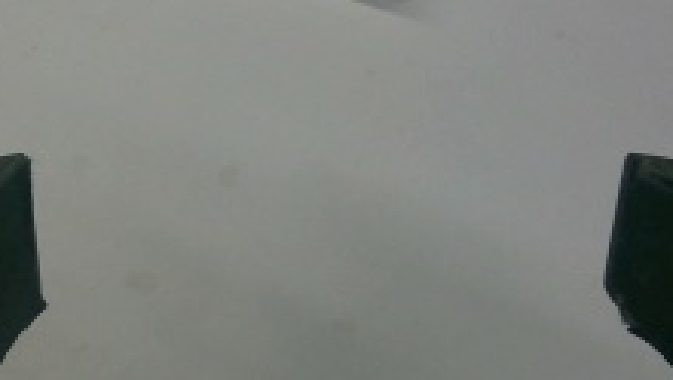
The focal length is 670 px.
1. Do you think the spot at (x=512, y=154) or the spot at (x=114, y=329) is closer to the camera? Format: JSON
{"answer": "spot at (x=114, y=329)"}
2. Please compare the spot at (x=319, y=114) and the spot at (x=457, y=347) and say which is nearer to the camera. Format: JSON
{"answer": "spot at (x=457, y=347)"}
3. the depth at the spot at (x=185, y=136) in mm? Format: JSON
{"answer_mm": 215}
4. Which is at a greater distance from the camera, the spot at (x=417, y=117) or the spot at (x=374, y=292)? Format: JSON
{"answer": "spot at (x=417, y=117)"}
